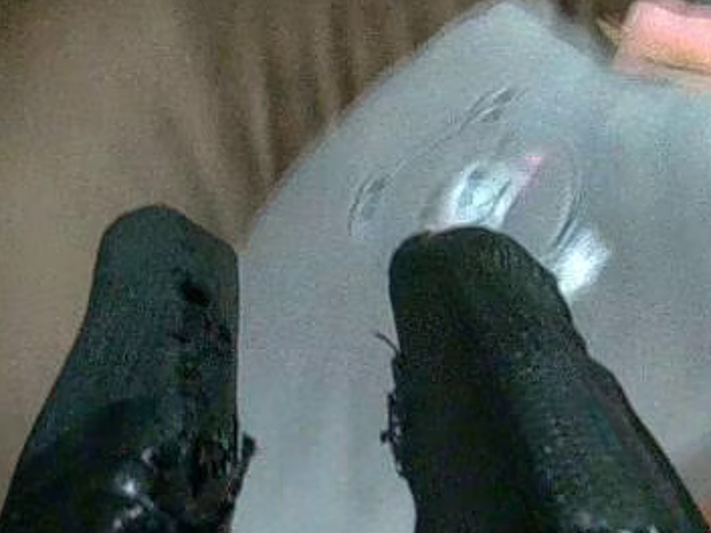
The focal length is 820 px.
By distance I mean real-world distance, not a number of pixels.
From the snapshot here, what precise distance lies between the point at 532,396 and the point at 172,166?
50.2 centimetres

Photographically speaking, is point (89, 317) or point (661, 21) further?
point (661, 21)

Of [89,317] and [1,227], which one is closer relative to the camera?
[89,317]

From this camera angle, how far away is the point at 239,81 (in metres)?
0.565

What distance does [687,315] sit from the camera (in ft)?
0.767

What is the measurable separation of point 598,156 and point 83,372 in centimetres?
21.8

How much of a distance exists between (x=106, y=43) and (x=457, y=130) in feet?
0.987

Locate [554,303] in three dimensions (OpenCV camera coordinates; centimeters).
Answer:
(1.9, 0.3, 8.2)

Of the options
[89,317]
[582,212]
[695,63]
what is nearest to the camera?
[89,317]

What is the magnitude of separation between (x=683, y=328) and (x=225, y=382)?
188 millimetres

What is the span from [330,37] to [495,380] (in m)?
0.536

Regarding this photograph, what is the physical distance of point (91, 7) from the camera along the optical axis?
0.517 meters

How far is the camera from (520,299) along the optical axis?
8.0cm

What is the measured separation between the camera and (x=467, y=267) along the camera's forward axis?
8.7 centimetres

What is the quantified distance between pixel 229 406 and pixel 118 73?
485mm

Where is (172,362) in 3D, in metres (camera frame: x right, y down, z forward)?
(-0.015, 0.008, 0.068)

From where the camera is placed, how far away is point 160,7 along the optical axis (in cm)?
54.0

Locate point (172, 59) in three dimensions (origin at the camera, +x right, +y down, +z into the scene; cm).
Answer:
(-12.4, -14.0, 54.2)

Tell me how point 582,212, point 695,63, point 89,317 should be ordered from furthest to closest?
point 695,63 > point 582,212 > point 89,317

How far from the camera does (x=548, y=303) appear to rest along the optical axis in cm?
8.1

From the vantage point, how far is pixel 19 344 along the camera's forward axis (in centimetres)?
44.6

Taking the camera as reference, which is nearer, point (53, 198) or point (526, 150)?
point (526, 150)

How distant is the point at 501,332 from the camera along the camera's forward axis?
0.077 metres
